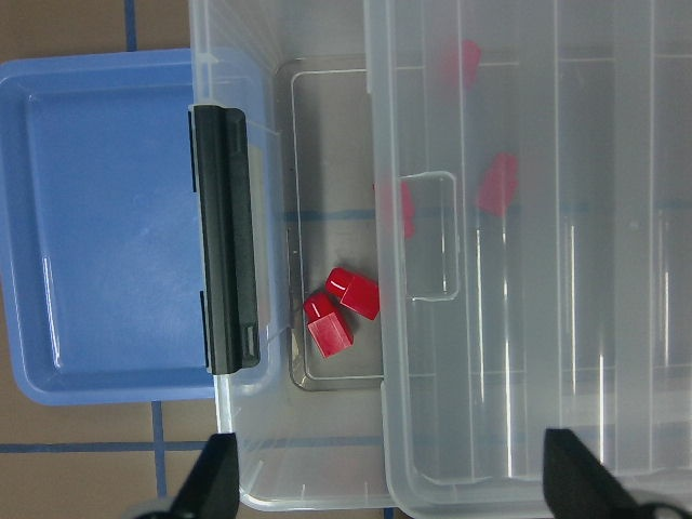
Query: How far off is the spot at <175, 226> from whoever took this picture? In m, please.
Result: 0.499 metres
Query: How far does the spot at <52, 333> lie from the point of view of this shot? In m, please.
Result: 0.511 metres
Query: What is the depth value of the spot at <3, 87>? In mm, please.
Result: 469 millimetres
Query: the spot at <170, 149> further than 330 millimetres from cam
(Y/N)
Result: Y
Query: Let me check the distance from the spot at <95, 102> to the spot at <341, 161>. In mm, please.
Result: 247 millimetres
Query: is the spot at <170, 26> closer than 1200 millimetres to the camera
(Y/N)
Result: Y
